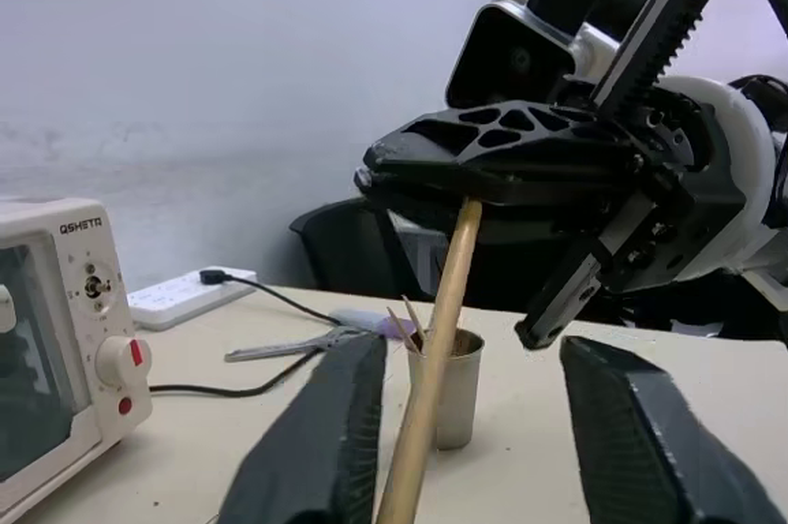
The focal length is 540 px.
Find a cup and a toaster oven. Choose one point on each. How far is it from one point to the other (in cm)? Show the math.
Cup: at (456, 407), depth ≈ 42.3 cm
Toaster oven: at (74, 359), depth ≈ 33.5 cm
Difference across the image ≈ 24.7 cm
Depth difference = 42.3 − 33.5 = 8.8 cm
Distance = √(difference across the image² + depth difference²) = √(24.7² + 8.8²) = 26.2 cm
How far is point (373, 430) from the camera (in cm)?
8.4
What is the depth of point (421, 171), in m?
0.121
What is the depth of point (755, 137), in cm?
16.2
